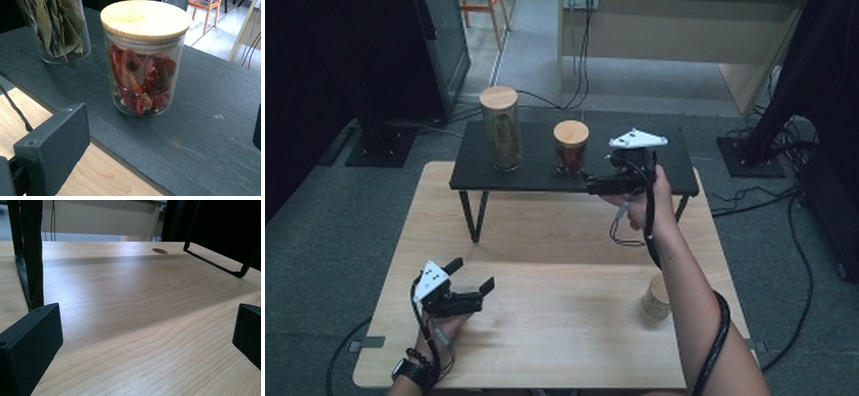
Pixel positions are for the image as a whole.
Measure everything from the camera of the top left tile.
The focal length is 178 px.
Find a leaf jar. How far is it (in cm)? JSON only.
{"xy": [59, 28], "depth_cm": 19.1}
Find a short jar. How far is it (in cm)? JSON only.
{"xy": [144, 57], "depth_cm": 12.6}
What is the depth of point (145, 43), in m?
0.115
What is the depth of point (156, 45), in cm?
11.7
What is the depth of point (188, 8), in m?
2.650
